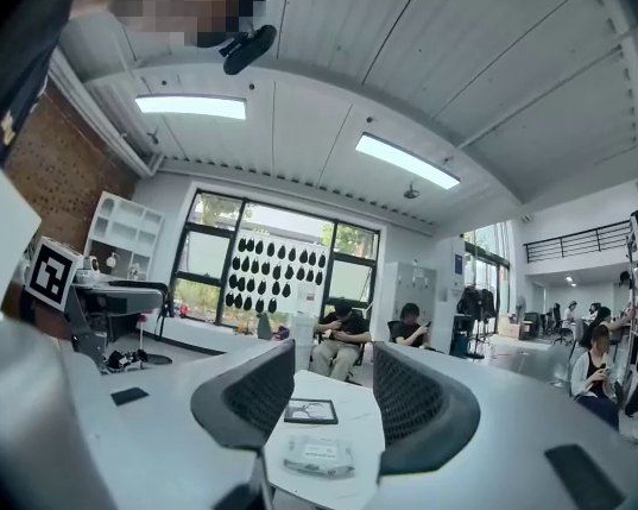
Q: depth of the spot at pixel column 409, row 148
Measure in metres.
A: 1.636
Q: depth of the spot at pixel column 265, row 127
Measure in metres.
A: 1.756
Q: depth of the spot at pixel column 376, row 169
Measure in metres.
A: 2.131
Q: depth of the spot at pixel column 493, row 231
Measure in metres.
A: 3.516
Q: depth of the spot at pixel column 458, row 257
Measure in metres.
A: 3.442
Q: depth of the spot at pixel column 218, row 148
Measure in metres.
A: 2.144
